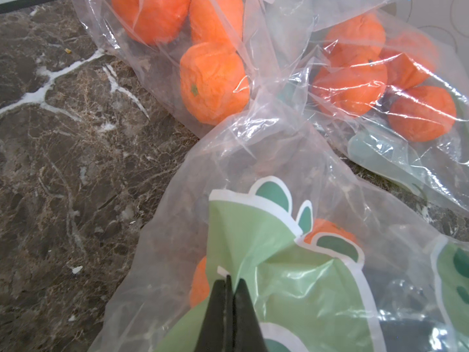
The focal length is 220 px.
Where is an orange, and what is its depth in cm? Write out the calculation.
Position in the image: (154, 19)
Opposite edges: (113, 9), (188, 9)
Size in the image = 188 − 113 = 75 px
Physical size ≈ 6.9 cm
Depth = focal length × physical size / size in the image = 220 × 6.9 / 75 = 20.2 cm
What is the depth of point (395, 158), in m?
0.226
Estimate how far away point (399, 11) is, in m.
0.408
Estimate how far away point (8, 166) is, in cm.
18.0
